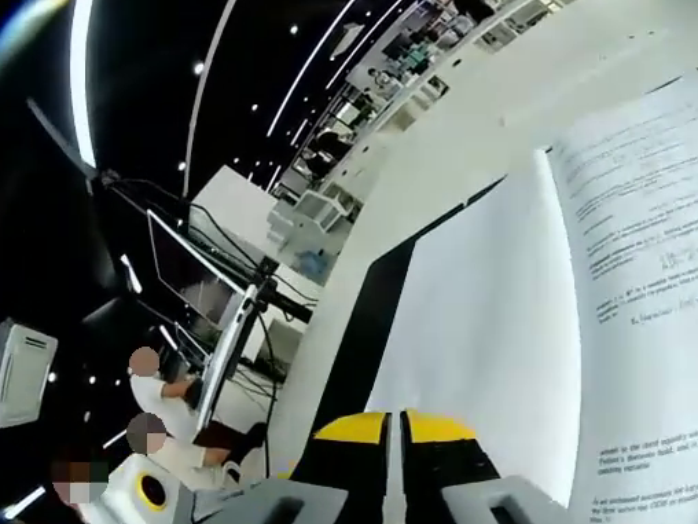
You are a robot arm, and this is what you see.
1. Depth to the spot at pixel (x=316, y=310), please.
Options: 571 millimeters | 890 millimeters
571 millimeters
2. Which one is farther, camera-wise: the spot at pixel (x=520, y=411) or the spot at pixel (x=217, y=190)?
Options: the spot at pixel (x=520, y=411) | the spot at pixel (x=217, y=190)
the spot at pixel (x=217, y=190)
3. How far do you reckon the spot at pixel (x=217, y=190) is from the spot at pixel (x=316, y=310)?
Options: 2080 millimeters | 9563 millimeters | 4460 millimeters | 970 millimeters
4460 millimeters
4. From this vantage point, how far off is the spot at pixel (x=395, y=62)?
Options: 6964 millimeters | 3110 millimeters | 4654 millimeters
4654 millimeters
